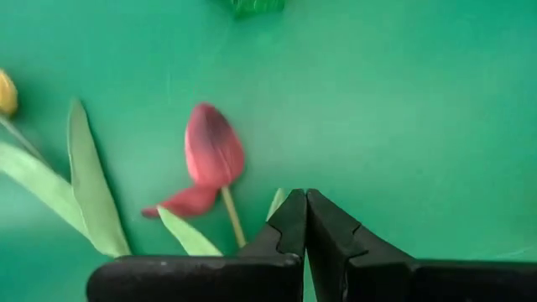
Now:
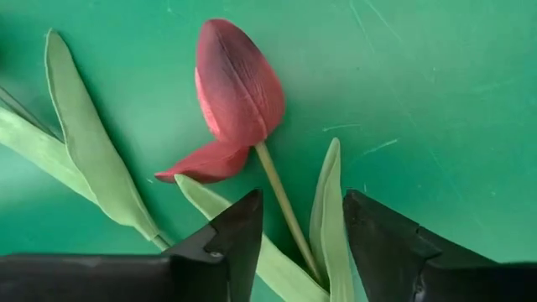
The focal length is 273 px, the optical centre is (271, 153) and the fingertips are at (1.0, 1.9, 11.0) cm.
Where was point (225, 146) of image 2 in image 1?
[200, 188]
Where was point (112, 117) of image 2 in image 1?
[110, 165]
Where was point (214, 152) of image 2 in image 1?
[192, 193]
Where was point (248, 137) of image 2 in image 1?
[218, 181]
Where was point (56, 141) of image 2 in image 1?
[64, 181]
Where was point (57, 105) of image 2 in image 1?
[71, 155]
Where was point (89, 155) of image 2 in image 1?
[89, 196]
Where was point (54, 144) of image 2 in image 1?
[62, 184]
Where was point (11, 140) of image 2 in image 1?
[25, 179]
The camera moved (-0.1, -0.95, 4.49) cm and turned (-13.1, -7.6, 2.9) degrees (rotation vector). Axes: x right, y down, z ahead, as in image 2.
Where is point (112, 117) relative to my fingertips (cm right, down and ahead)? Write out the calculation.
Same point in image 1: (110, 165)
Lens distortion: small
Without the rotation = (110, 165) rotated by (13.1, 7.6, -2.9) degrees = (153, 110)
Disparity in x = 153 - 112 = 41 px
Pixels from centre = 153 - 271 = -118 px
Depth = (focal length * move right - pixels from centre * move ahead) / disparity = (273 * (-0.1) - (-118) * 4.49) / 41 = (-27.3 - (-529.82)) / 41 = 502.52 / 41 = 12.3 cm
Right of the camera: about -7.3 cm
Down from the camera: about -1.7 cm
Offset = (right, down, depth) - fingertips = (-7.3, -1.7, 12.3) - (1.0, 1.9, 11.0) = (-8.3, -3.6, 1.3) cm
Would closing now pinch that exact spot? no
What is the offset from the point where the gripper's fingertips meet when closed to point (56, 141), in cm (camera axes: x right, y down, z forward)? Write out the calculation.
Same point in image 1: (64, 181)
Lens distortion: small
Without the rotation = (64, 181) rotated by (13.1, 7.6, -2.9) degrees = (116, 127)
Disparity in x = 116 - 56 = 60 px
Pixels from centre = 116 - 271 = -155 px
Depth = (focal length * move right - pixels from centre * move ahead) / disparity = (273 * (-0.1) - (-155) * 4.49) / 60 = (-27.3 - (-695.95)) / 60 = 668.65 / 60 = 11.1 cm
Right of the camera = (x - centre x) * depth / focal length = (56 - 271) * 11.1 / 273 = -8.7 cm
Down from the camera = (y - centre y) * depth / focal length = (141 - 153) * 11.1 / 273 = -0.5 cm
Offset = (right, down, depth) - fingertips = (-8.7, -0.5, 11.1) - (1.0, 1.9, 11.0) = (-9.7, -2.4, 0.1) cm
Would closing now pinch that exact spot? no
